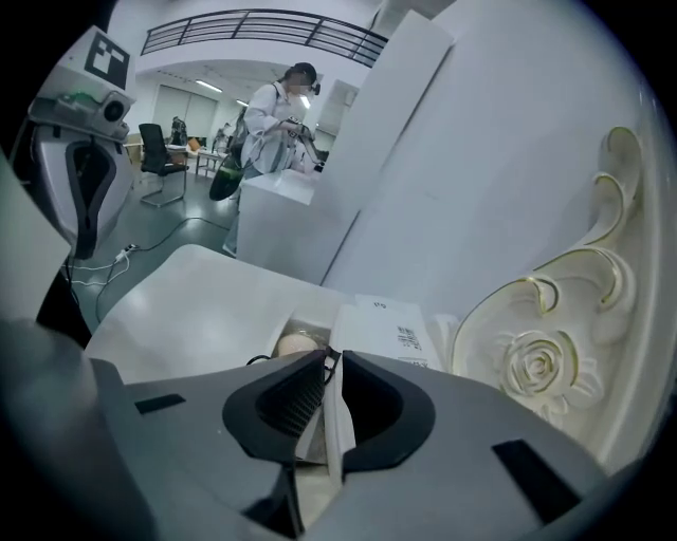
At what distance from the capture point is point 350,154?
609 millimetres

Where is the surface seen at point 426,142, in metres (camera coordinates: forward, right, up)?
(0.375, 0.275, 0.397)

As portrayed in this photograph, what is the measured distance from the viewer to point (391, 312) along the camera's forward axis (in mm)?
196

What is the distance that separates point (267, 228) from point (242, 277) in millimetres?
636

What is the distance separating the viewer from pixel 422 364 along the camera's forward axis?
14.2 centimetres

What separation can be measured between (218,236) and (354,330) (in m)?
1.763

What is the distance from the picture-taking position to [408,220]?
379 mm

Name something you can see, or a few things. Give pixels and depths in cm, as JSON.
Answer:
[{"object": "white labelled box", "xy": [382, 323], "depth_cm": 17.5}]

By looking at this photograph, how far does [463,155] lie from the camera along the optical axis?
0.238m

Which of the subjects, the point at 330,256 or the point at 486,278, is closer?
the point at 486,278

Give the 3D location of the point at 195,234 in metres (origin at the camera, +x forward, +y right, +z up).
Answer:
(1.265, -1.416, 0.367)

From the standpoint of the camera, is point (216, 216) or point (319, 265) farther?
point (216, 216)

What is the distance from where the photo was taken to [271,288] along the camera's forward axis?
0.267m

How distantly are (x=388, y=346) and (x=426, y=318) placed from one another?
8.5cm

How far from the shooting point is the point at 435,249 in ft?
0.887

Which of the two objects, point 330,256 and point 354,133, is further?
point 330,256

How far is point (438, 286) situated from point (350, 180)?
2.066 feet

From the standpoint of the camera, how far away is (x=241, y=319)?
203 mm
